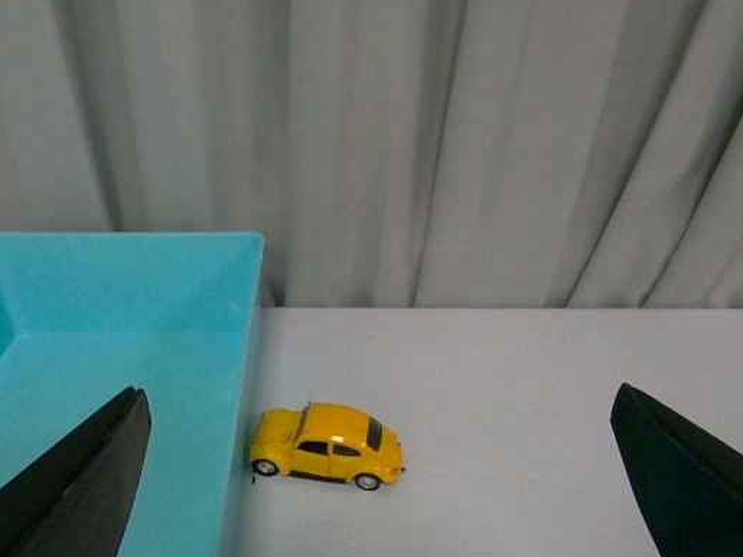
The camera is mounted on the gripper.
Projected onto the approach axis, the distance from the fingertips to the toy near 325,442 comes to 19 centimetres.
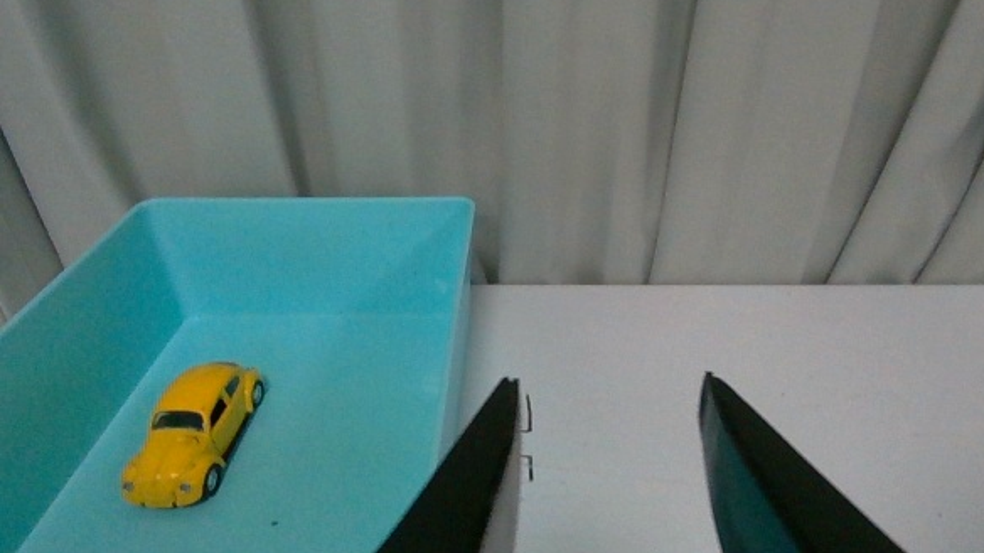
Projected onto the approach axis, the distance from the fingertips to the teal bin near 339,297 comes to 35 centimetres.
